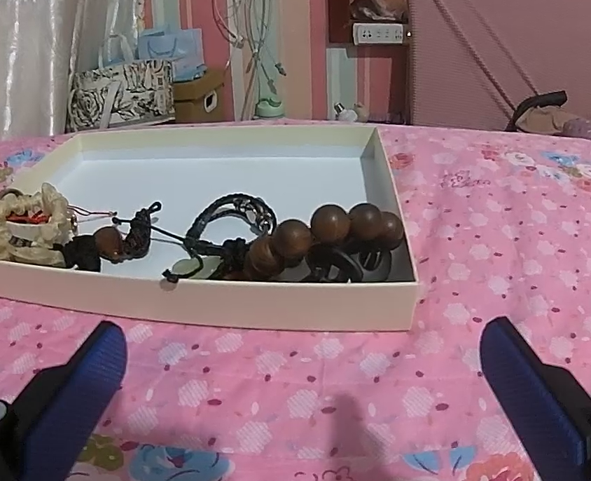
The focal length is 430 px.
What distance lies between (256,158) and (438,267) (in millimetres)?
232

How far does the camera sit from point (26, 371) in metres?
0.199

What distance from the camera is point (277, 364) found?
8.37 inches

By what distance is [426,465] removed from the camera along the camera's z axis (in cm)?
15.7

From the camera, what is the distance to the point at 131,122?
0.876 metres

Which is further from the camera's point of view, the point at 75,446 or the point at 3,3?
the point at 3,3

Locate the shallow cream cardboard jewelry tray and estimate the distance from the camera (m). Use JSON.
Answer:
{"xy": [229, 306], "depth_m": 0.225}

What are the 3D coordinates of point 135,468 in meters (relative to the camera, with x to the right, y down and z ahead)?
(-0.068, 0.099, 0.158)

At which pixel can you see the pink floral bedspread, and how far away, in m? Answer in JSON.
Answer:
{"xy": [544, 266], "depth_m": 0.255}

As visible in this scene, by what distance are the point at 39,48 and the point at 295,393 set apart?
0.790 metres

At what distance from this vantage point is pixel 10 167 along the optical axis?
426 mm

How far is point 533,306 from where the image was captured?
0.746 feet

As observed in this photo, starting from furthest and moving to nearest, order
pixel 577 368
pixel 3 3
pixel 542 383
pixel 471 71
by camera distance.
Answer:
pixel 471 71 → pixel 3 3 → pixel 577 368 → pixel 542 383

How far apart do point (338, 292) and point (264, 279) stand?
42mm

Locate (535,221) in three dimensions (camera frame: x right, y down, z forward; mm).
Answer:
(185, -10, 297)

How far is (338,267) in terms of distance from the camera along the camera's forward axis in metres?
0.225

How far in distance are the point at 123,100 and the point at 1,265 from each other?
732 mm

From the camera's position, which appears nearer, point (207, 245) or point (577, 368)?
point (577, 368)

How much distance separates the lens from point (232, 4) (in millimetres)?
1127
